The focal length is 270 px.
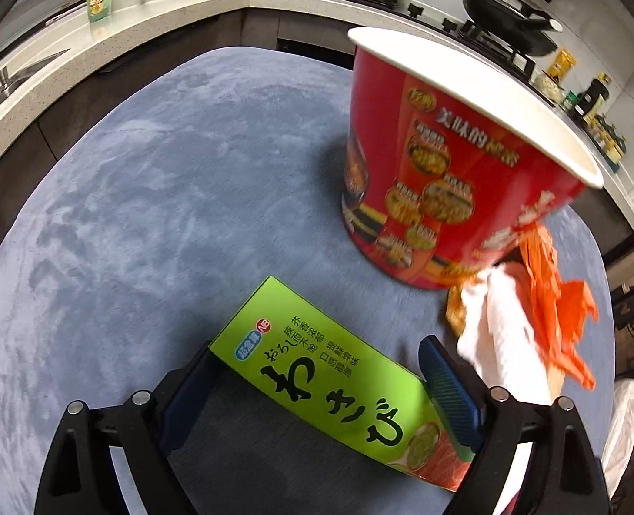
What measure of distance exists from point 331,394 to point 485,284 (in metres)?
0.10

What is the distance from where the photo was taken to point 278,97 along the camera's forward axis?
218 millimetres

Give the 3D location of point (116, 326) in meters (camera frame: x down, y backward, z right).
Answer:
(0.035, -0.107, -0.104)

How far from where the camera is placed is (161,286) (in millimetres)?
122

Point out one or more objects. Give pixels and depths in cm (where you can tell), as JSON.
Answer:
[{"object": "red noodle cup", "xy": [443, 171], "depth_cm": 7.7}, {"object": "white paper towel", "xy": [504, 336], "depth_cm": 10.2}, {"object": "green wasabi box", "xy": [338, 388], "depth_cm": 9.2}, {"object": "orange plastic wrapper", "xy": [556, 305]}]

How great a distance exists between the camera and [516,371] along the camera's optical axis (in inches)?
3.41

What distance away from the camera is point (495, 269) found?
13.2 cm

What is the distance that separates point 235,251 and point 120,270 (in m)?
0.07

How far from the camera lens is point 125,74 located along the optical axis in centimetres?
25.5

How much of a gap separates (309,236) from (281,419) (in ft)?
0.32

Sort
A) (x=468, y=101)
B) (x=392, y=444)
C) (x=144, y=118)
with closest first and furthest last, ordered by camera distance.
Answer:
(x=468, y=101), (x=392, y=444), (x=144, y=118)

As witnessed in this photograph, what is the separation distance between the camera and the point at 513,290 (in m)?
0.12

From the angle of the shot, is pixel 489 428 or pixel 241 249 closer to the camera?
pixel 489 428

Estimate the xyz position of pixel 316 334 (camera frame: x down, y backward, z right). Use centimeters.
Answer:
(2.9, -9.9, 0.0)

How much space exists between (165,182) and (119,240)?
1.96 inches

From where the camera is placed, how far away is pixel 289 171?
17.3 centimetres

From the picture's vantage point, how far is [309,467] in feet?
0.31

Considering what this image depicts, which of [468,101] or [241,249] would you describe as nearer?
[468,101]
